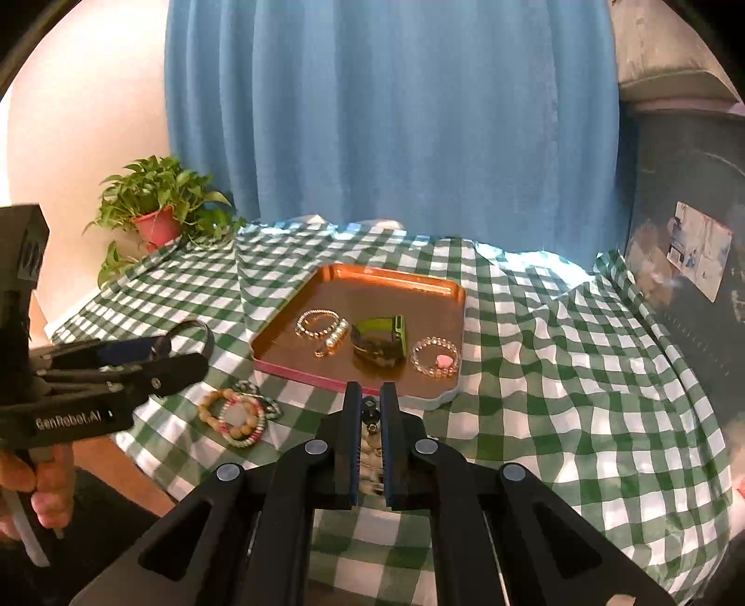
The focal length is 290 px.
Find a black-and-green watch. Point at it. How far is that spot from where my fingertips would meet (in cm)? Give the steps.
Where the fingertips would meet: at (373, 395), depth ≈ 12.9 cm
Black-and-green watch: at (384, 348), depth ≈ 31.8 cm
Forward = object depth − fingertip depth = 31.8 − 12.9 = 18.9 cm
Right of the fingertips ≈ 1.3 cm
Down from the fingertips ≈ -0.1 cm
Distance = √(forward² + right² + down²) = √(18.9² + 1.3² + (-0.1)²) = 18.9 cm
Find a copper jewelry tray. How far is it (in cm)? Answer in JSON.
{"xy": [361, 293], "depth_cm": 46.2}
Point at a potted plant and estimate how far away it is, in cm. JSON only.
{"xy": [161, 198], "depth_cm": 48.9}
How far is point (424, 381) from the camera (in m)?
0.30
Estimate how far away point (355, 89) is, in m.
0.49
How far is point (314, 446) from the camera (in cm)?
7.3
